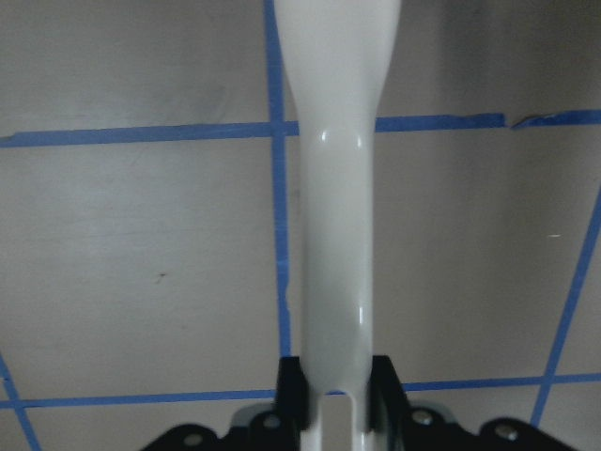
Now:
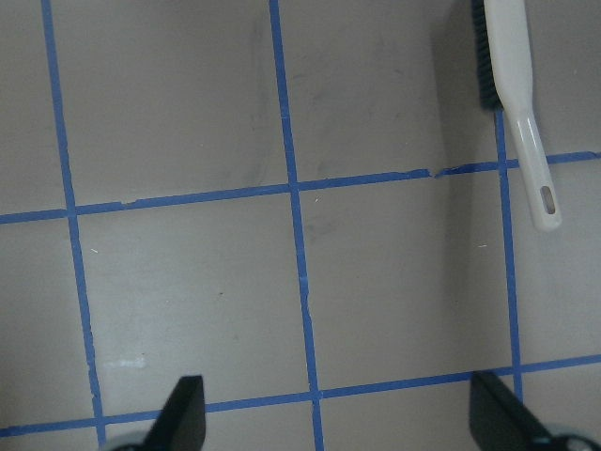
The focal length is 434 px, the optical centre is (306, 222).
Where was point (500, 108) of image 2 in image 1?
out of view
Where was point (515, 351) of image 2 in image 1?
[554, 360]
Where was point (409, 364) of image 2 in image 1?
[415, 365]
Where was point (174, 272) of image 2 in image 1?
[93, 240]
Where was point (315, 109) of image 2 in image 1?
out of view
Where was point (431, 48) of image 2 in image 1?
out of view
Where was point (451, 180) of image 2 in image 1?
[536, 137]
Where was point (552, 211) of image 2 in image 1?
out of view
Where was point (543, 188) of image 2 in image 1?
out of view
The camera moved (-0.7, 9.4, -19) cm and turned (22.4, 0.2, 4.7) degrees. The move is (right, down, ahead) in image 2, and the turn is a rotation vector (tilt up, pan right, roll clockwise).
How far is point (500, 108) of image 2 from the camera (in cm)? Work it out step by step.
Match in image 1: out of view, so can't triangulate
Depth ≈ 49.0 cm
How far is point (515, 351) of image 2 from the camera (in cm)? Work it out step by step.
Match in image 1: (554, 360)
Lens distortion: small
Corrected for the turn = (554, 360) rotated by (-22.4, -0.2, -4.7) degrees = (630, 557)
Shift in y = 557 - 351 = 206 px
Pixels from centre = 557 - 222 = 335 px
Depth = (focal length * move down - pixels from centre * move ahead) / shift = (434 * 9.4 - 335 * (-19)) / 206 = (4079.6 - (-6365)) / 206 = 10444.6 / 206 = 50.7 cm
